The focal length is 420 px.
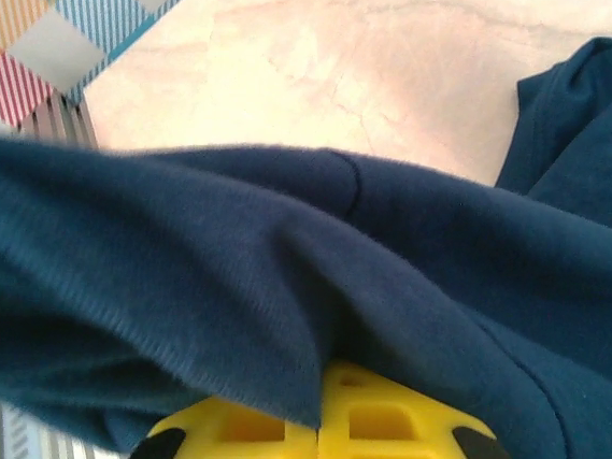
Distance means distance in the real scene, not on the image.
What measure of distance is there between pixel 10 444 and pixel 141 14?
0.535 meters

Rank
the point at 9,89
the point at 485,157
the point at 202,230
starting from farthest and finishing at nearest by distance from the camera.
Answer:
the point at 9,89, the point at 485,157, the point at 202,230

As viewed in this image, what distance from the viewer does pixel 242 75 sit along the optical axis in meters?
0.415

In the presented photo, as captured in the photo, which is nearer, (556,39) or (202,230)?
(202,230)

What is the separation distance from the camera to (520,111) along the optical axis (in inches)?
10.31

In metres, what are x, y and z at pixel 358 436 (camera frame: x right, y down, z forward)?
(0.009, 0.035, 0.071)

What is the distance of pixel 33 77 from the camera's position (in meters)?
0.580

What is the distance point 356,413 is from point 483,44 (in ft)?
1.009

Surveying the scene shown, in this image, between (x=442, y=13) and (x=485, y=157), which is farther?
(x=442, y=13)

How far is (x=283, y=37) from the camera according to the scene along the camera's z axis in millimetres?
411

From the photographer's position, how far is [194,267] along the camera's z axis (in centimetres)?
6.0

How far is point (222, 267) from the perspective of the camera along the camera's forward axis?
61 mm

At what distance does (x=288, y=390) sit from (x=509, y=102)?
0.272 metres

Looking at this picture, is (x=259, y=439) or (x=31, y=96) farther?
(x=31, y=96)

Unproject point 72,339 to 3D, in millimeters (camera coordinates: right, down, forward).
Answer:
(-39, 18, 71)

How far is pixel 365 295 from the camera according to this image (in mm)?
73

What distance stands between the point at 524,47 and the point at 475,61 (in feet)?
0.104

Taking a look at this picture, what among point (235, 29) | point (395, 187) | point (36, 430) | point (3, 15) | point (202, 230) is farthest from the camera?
point (3, 15)

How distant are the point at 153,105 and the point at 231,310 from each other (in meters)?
0.461

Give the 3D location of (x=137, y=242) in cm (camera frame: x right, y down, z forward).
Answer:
(-2.3, 0.2, 5.8)

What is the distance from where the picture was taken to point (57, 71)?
23.16 inches

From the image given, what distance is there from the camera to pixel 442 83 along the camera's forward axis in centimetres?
30.3

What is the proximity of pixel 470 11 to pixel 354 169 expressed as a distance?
294mm
